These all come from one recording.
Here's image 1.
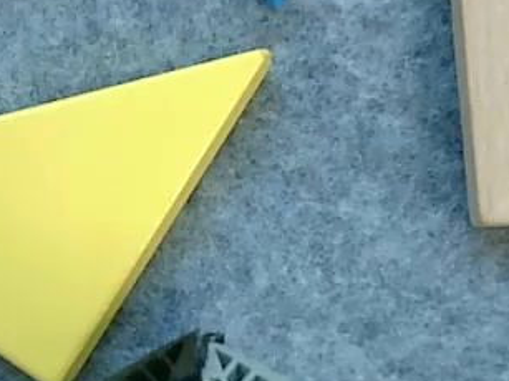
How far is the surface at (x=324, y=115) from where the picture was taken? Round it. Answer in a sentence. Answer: The surface at (x=324, y=115) sits 13 cm from the camera.
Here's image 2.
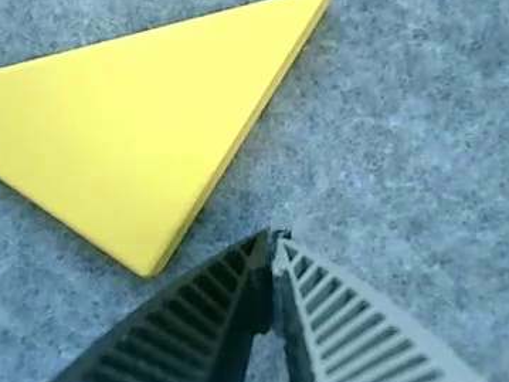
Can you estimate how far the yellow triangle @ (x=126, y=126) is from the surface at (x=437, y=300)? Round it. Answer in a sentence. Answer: The surface at (x=437, y=300) and the yellow triangle @ (x=126, y=126) sit about 7 cm from each other.
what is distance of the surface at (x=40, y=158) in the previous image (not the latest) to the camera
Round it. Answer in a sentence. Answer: In camera coordinates, the surface at (x=40, y=158) in the previous image (not the latest) has a depth of 12 cm.
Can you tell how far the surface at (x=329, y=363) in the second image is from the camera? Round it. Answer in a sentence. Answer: The distance between the lens and the surface at (x=329, y=363) in the second image is 9 cm.
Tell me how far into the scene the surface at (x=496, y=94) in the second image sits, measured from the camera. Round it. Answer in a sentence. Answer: The depth at the surface at (x=496, y=94) in the second image is 12 cm.
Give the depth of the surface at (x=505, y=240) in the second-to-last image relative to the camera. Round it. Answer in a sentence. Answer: From where the picture was taken, the surface at (x=505, y=240) in the second-to-last image is about 13 cm away.
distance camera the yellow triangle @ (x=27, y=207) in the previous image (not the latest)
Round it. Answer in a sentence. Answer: The distance between the camera and the yellow triangle @ (x=27, y=207) in the previous image (not the latest) comes out to 12 cm.
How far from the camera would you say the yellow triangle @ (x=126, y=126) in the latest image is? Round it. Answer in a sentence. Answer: Measured from the camera, the yellow triangle @ (x=126, y=126) in the latest image is 13 cm away.
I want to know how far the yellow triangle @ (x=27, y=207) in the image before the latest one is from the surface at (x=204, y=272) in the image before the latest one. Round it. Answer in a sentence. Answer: The yellow triangle @ (x=27, y=207) in the image before the latest one and the surface at (x=204, y=272) in the image before the latest one are 3 cm apart.
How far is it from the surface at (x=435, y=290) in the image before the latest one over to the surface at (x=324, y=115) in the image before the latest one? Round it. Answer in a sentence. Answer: The estimated distance from the surface at (x=324, y=115) in the image before the latest one to the surface at (x=435, y=290) in the image before the latest one is 4 cm.
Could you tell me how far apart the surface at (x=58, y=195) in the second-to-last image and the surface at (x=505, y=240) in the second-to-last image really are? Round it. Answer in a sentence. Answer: The Euclidean distance from the surface at (x=58, y=195) in the second-to-last image to the surface at (x=505, y=240) in the second-to-last image measures 7 cm.
